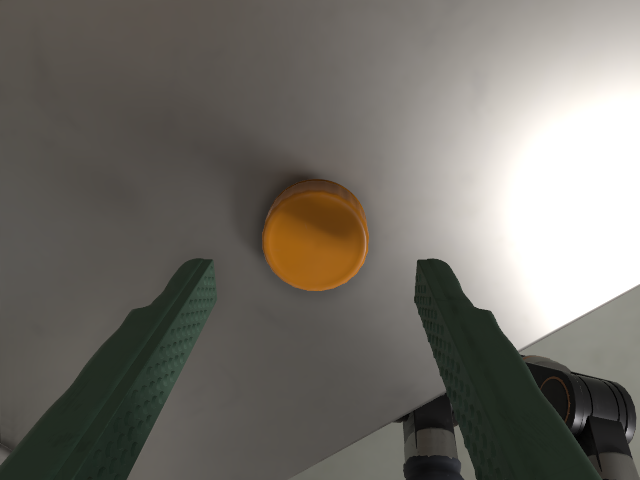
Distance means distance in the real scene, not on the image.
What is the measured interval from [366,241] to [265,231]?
0.143 feet

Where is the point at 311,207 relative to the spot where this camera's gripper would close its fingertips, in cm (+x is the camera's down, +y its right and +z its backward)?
(-2.8, -0.2, -2.4)

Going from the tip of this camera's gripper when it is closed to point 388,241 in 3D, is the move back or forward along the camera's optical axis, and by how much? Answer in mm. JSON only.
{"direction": "forward", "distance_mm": 51}

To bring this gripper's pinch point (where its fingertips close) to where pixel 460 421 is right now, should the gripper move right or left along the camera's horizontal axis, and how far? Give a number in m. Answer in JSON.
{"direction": "right", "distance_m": 0.034}

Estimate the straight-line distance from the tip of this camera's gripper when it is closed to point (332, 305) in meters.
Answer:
0.067

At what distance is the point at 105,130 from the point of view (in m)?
0.204

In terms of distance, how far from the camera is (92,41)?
19.1 cm

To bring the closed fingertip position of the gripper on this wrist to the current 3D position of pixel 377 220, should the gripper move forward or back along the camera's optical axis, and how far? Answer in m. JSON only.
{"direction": "forward", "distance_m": 0.048}

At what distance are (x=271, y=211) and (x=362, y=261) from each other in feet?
0.147

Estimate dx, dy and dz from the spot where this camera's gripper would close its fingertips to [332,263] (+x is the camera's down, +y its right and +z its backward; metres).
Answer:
(-0.004, 0.007, -0.032)

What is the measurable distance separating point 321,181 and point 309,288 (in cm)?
4.8

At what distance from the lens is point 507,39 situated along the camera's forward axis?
0.187m

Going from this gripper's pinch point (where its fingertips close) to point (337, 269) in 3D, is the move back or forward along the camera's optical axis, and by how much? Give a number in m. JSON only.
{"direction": "forward", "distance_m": 0.033}

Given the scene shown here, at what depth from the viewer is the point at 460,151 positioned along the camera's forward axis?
20.3 cm

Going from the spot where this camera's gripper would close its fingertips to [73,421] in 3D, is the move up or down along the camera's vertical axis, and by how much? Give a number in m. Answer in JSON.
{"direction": "down", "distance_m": 0.020}

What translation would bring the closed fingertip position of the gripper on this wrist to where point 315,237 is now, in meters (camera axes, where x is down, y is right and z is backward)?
(-0.016, 0.000, -0.028)

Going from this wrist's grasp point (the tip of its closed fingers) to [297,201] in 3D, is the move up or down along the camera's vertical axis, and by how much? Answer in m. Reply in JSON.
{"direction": "up", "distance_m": 0.031}

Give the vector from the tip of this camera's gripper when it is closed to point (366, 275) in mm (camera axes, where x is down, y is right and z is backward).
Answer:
(3, 25, -57)

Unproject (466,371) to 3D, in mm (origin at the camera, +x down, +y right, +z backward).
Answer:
(30, 33, -103)

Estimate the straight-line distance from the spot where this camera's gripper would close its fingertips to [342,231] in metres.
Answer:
0.034
